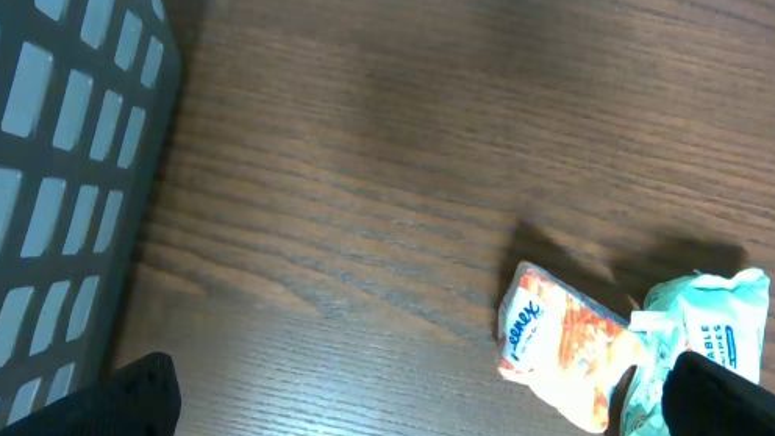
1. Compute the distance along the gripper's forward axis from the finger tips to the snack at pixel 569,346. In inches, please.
3.8 inches in the pointing direction.
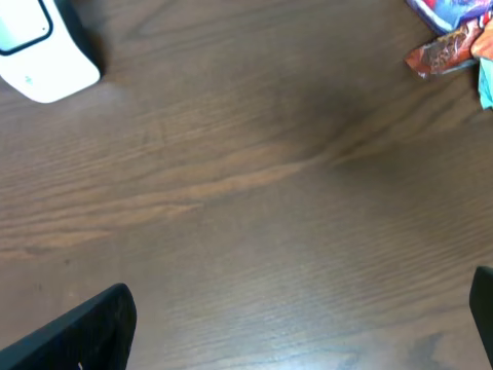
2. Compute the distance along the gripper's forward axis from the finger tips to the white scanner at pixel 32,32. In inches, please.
12.6 inches in the pointing direction.
